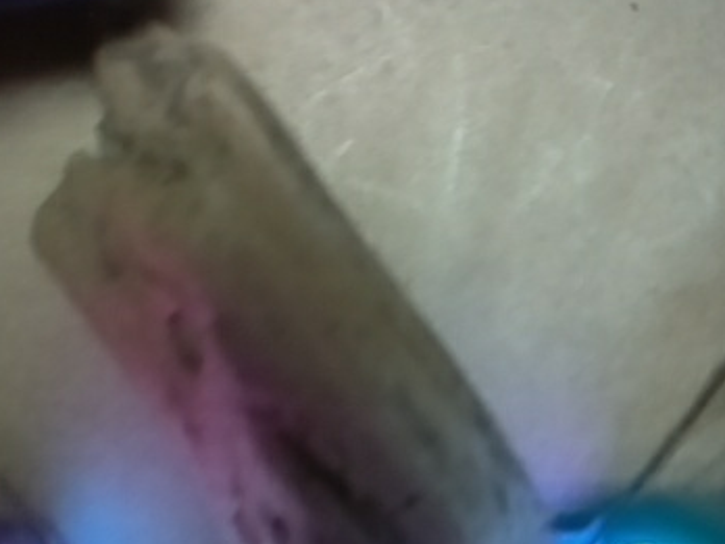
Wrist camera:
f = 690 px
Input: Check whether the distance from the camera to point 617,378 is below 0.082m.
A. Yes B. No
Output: A. Yes
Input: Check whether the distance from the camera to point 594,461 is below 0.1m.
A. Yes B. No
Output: A. Yes
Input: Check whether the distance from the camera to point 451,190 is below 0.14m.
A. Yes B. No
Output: A. Yes
